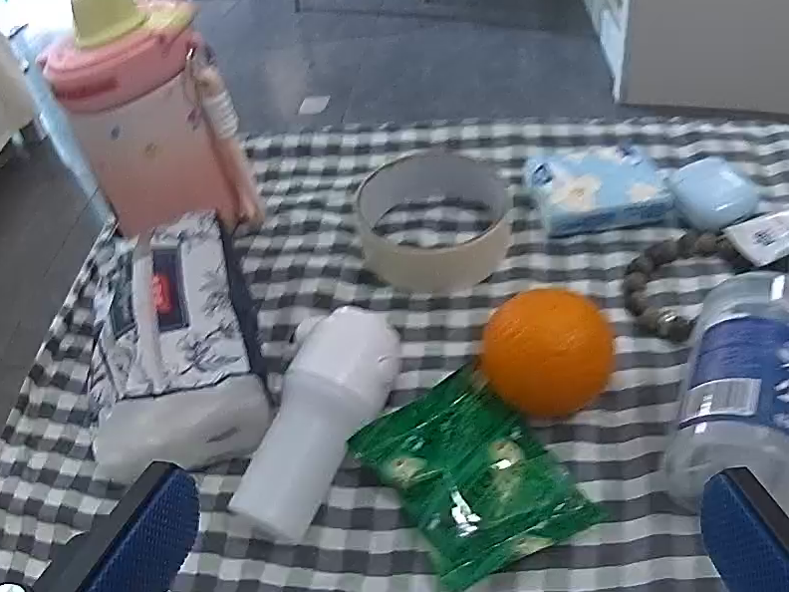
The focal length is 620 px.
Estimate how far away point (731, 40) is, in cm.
117.1
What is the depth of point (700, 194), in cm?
31.8
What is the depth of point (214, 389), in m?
0.23
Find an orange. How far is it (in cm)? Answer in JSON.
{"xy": [547, 351], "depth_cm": 23.2}
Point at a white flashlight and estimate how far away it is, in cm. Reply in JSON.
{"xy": [324, 417], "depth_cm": 23.1}
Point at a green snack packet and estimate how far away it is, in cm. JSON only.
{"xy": [477, 474], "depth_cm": 22.6}
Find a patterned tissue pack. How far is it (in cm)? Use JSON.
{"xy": [177, 347], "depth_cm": 23.5}
